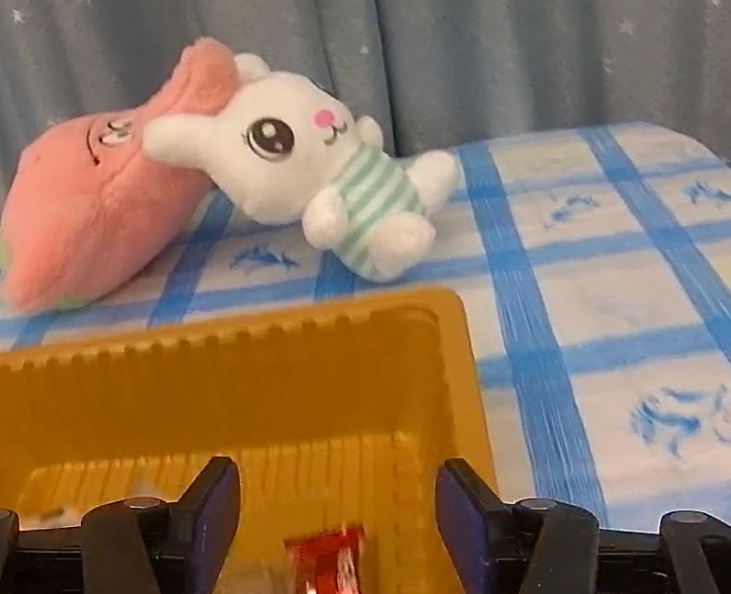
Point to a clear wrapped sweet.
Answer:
(248, 593)

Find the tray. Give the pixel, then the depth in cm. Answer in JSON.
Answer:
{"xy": [459, 353], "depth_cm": 26.7}

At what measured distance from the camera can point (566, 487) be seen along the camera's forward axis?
282 millimetres

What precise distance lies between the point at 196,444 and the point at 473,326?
0.169m

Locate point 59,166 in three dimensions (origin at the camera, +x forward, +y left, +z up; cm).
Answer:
(44.2, 21.3, 9.2)

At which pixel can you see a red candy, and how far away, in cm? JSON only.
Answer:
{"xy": [332, 584], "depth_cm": 24.4}

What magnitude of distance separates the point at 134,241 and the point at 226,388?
0.621 feet

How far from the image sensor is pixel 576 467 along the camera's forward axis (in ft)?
0.950

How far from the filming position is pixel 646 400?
1.030ft

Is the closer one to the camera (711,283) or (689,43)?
(711,283)

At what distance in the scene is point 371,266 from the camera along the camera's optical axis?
1.381 ft

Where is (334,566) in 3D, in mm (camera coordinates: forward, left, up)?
(251, 11, -104)

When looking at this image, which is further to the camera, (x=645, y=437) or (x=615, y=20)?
(x=615, y=20)

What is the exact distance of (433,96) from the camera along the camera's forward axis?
633mm

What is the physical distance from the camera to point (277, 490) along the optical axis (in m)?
0.306

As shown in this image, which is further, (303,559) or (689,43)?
(689,43)

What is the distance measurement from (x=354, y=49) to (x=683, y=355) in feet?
1.376

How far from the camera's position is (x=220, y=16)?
563mm

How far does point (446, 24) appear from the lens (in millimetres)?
594

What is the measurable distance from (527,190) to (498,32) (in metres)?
0.159
